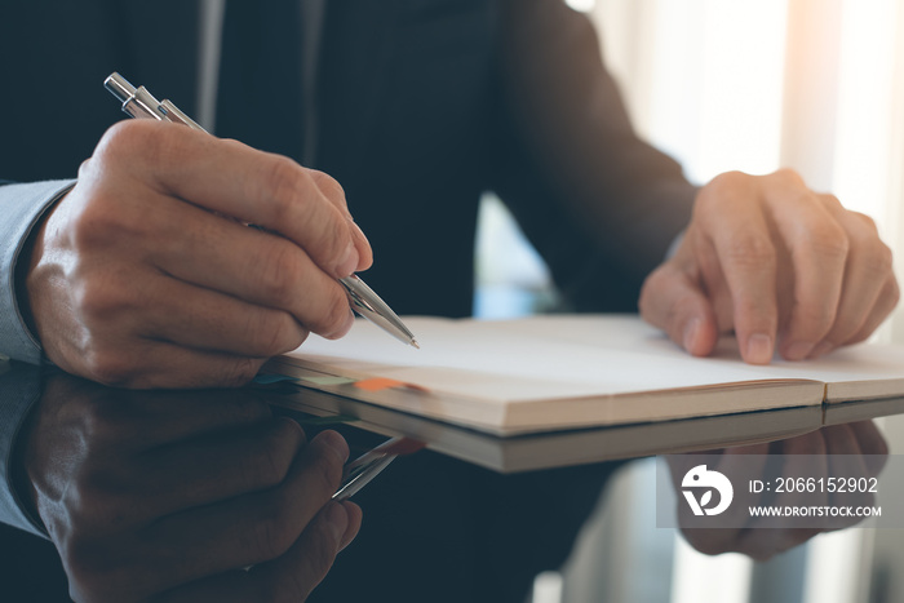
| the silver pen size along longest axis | 13cm. |
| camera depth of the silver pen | 31cm. |
